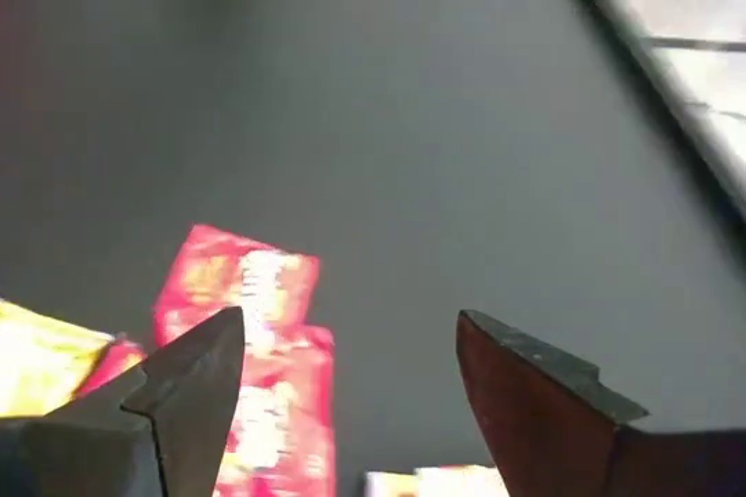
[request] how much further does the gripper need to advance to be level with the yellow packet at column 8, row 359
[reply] Approx. 7.4 centimeters.
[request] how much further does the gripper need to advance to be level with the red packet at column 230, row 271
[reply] Approx. 13.3 centimeters.
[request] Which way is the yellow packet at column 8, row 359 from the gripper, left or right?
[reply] Left!
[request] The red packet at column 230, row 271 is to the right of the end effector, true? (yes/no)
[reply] no
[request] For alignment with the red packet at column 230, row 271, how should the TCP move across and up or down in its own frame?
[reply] 5.7 centimeters left and 4.3 centimeters down.
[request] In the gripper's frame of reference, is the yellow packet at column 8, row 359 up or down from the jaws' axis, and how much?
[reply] 6.1 centimeters down.
